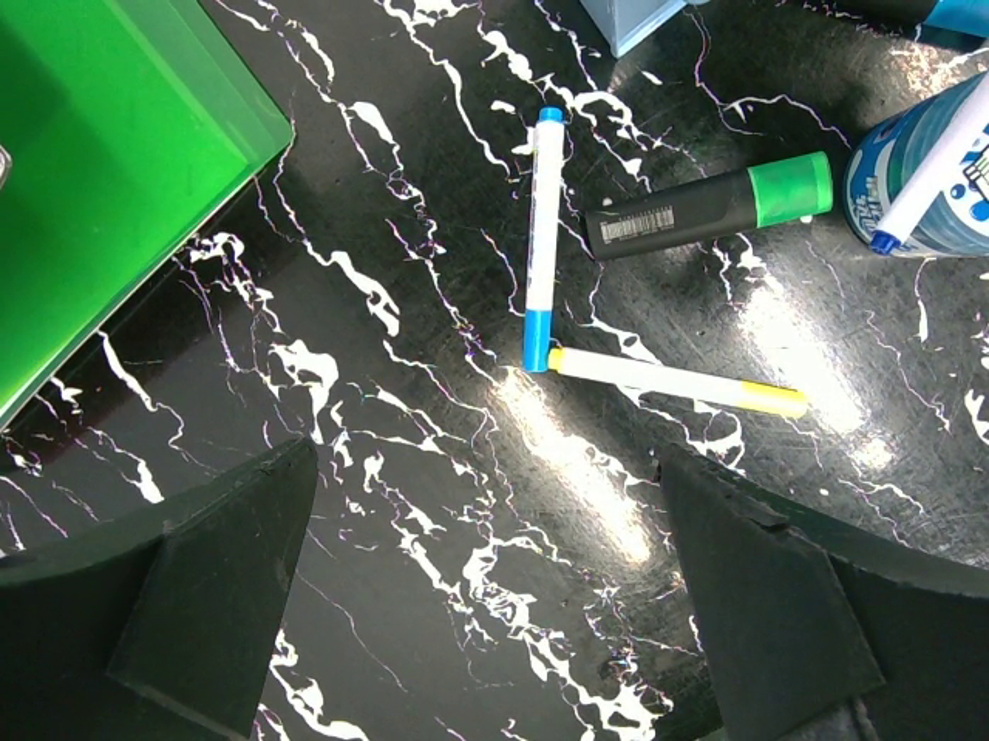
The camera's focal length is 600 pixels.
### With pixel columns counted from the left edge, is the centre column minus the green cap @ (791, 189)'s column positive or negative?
Negative

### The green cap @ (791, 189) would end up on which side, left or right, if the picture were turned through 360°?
Right

